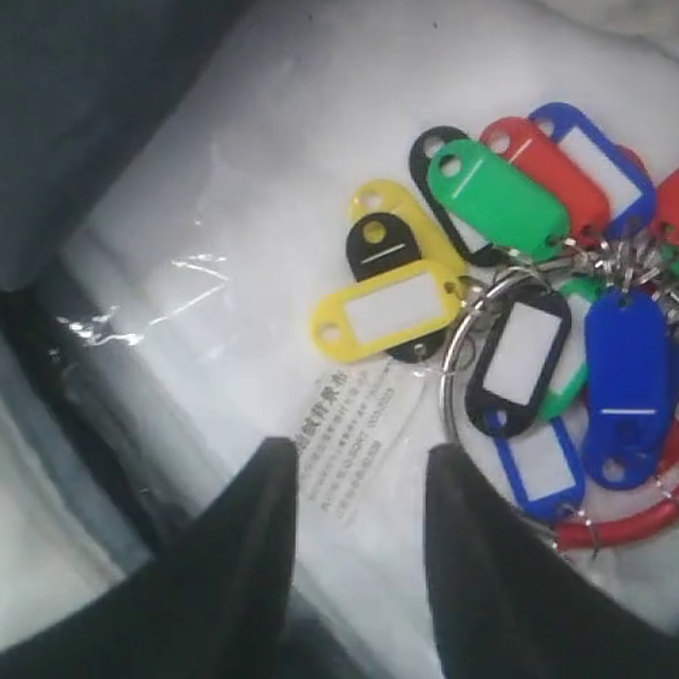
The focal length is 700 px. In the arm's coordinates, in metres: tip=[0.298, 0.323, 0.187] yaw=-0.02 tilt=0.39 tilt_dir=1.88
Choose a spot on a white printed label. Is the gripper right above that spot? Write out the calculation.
White printed label: pixel (360, 410)
Going straight down, the gripper lands at: (396, 418)
Error right in the picture ≈ -0.011 m
Error up in the picture ≈ 0.003 m
Picture right, in the arm's axes = (cos(yaw), sin(yaw)) = (cos(-0.02), sin(-0.02)) = (1.000, -0.020)
Picture up, in the arm's axes = (-sin(yaw), cos(yaw)) = (0.020, 1.000)
Move = error right × picture right + error up × picture up = -0.011 × (1.000, -0.020) + 0.003 × (0.020, 1.000) = (-0.011, 0.003) m
Goal = tip + move = (0.298, 0.323) + (-0.011, 0.003) = (0.287, 0.326) m
Distance to move = √((-0.011)² + 0.003²) = 0.011 m
Lined up (within 0.02 m)? 0.011 < 0.02, so yes
